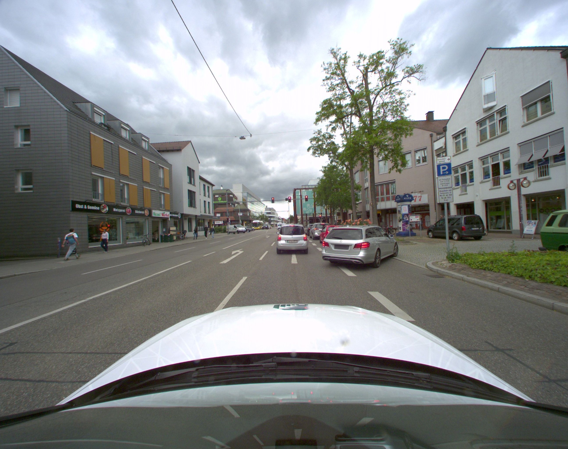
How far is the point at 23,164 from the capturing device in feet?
43.5

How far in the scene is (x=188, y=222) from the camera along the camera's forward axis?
34761 mm

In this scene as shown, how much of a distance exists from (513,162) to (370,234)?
703 inches

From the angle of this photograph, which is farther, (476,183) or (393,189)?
(393,189)

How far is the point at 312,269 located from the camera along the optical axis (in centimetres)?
711

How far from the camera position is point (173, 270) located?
7194 millimetres

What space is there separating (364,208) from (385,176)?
6337mm

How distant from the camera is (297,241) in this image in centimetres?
1083

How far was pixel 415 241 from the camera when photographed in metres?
16.2

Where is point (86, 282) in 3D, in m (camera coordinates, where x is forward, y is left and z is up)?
(6.06, 5.74, -1.65)

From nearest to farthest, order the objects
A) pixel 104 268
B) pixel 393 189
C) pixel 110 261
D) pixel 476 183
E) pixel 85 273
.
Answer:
1. pixel 85 273
2. pixel 104 268
3. pixel 110 261
4. pixel 476 183
5. pixel 393 189

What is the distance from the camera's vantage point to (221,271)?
22.9 ft

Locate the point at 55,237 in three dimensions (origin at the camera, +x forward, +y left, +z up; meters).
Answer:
(13.22, 14.49, -0.87)

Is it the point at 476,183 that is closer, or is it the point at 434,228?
the point at 434,228

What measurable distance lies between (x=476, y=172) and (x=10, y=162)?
35528 mm

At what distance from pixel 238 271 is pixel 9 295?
5416 millimetres

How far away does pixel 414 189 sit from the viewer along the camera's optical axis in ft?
94.3

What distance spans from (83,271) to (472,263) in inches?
521

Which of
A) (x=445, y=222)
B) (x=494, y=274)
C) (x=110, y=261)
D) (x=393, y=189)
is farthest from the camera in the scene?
(x=393, y=189)

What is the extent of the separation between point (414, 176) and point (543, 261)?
27262mm

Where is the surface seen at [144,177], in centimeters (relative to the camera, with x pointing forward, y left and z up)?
(2015, 1364, 427)

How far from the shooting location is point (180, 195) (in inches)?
1085

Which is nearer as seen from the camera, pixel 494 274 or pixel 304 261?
pixel 494 274
